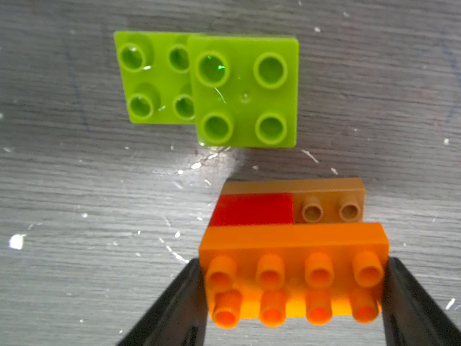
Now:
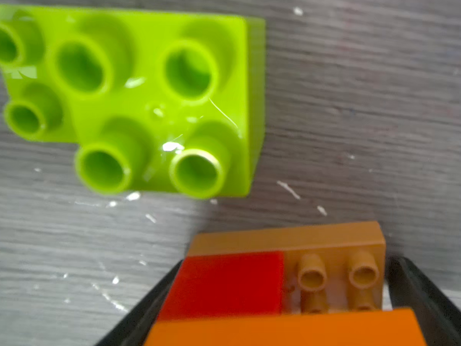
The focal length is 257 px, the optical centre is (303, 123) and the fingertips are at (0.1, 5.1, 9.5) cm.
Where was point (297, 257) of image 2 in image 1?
[302, 198]
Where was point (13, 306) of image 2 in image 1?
[95, 261]
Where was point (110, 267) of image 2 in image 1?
[174, 224]
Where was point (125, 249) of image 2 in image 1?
[187, 208]
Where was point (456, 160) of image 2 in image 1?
[428, 129]
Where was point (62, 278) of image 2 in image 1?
[136, 234]
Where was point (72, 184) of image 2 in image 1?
[152, 157]
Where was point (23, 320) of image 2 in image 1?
[101, 272]
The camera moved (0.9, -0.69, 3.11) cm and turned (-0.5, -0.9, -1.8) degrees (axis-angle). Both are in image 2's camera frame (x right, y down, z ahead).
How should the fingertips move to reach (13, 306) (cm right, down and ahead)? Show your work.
In image 1: (95, 261)
Lens distortion: small
Without the rotation = (95, 261) rotated by (0.5, 0.9, 1.8) degrees = (98, 250)
Disparity in x = 98 − 13 = 85 px
Pixels from centre = 98 − 303 = -205 px
Depth = (focal length × move right − pixels from centre × move ahead) / disparity = (257 × 0.9 − (-205) × 3.11) / 85 = (231.3 − (-637.55)) / 85 = 868.85 / 85 = 10.2 cm
Right of the camera ≈ -11.5 cm
Down from the camera ≈ 6.8 cm
From the fingertips = (right, down, depth) − fingertips = (-11.5, 6.8, 10.2) − (0.1, 5.1, 9.5) = (-11.6, 1.7, 0.7) cm
Is that point where the fingertips would close? no
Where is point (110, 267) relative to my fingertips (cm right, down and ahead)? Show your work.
In image 1: (174, 224)
Lens distortion: small
Without the rotation = (174, 224) rotated by (0.5, 0.9, 1.8) degrees = (176, 217)
Disparity in x = 176 − 110 = 66 px
Pixels from centre = 176 − 303 = -127 px
Depth = (focal length × move right − pixels from centre × move ahead) / disparity = (257 × 0.9 − (-127) × 3.11) / 66 = (231.3 − (-394.97)) / 66 = 626.27 / 66 = 9.5 cm
Right of the camera ≈ -7.1 cm
Down from the camera ≈ 5.0 cm
From the fingertips = (right, down, depth) − fingertips = (-7.1, 5.0, 9.5) − (0.1, 5.1, 9.5) = (-7.2, -0.1, 0.0) cm
Is that point where the fingertips would close? no
